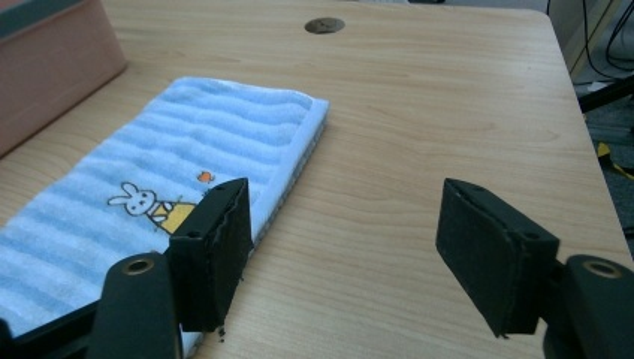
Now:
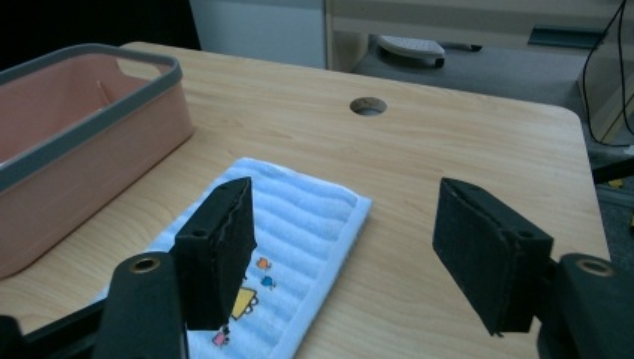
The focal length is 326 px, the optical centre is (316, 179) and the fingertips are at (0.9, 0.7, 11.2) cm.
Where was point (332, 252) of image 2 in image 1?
[285, 155]
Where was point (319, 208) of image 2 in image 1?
[269, 117]
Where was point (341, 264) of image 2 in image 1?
[295, 165]
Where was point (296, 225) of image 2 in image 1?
[244, 136]
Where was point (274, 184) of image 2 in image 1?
[218, 100]
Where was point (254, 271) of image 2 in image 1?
[195, 185]
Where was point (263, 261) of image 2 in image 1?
[206, 174]
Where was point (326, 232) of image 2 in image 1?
[278, 138]
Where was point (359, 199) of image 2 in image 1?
[314, 101]
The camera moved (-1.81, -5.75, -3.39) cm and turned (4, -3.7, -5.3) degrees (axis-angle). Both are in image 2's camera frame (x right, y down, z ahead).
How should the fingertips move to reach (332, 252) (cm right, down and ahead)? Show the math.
Match in image 1: (285, 155)
Lens distortion: small
Corrected for the turn = (285, 155) rotated by (-4, 3.7, 5.3) degrees = (307, 176)
Disparity in y = 176 - 252 = -76 px
Pixels from centre = 176 - 179 = -3 px
Depth = (focal length * move down - pixels from centre * move ahead) / disparity = (326 * (-5.75) - (-3) * (-3.39)) / (-76) = (-1874.5 - 10.17) / (-76) = -1884.67 / (-76) = 24.8 cm
Right of the camera = (x - centre x) * depth / focal length = (332 - 316) * 24.8 / 326 = 1.2 cm
Down from the camera = (y - centre y) * depth / focal length = (252 - 179) * 24.8 / 326 = 5.6 cm
Offset = (right, down, depth) - fingertips = (1.2, 5.6, 24.8) - (0.9, 0.7, 11.2) = (0.3, 4.9, 13.6) cm
Between the fingers? no
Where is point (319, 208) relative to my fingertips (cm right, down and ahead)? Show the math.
Match in image 1: (269, 117)
Lens distortion: small
Corrected for the turn = (269, 117) rotated by (-4, 3.7, 5.3) degrees = (295, 138)
Disparity in y = 138 - 208 = -70 px
Pixels from centre = 138 - 179 = -41 px
Depth = (focal length * move down - pixels from centre * move ahead) / disparity = (326 * (-5.75) - (-41) * (-3.39)) / (-70) = (-1874.5 - 138.99) / (-70) = -2013.49 / (-70) = 28.8 cm
Right of the camera = (x - centre x) * depth / focal length = (319 - 316) * 28.8 / 326 = 0.3 cm
Down from the camera = (y - centre y) * depth / focal length = (208 - 179) * 28.8 / 326 = 2.6 cm
Offset = (right, down, depth) - fingertips = (0.3, 2.6, 28.8) - (0.9, 0.7, 11.2) = (-0.6, 1.9, 17.6) cm
Between the fingers? no
